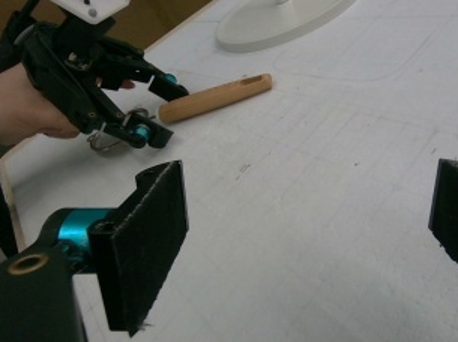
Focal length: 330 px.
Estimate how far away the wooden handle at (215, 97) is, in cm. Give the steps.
Physical size ≈ 12.0 cm
Edge pixels: (158, 116), (271, 80)
Size in pixels = √((271 − 158)² + (116 − 80)²) = 119 px
Distance from the camera = focal length × physical size ÷ size in pixels = 330 × 12.0 ÷ 119 = 33.3 cm
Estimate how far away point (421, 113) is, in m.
0.211
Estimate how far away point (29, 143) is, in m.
0.486
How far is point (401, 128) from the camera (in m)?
0.208
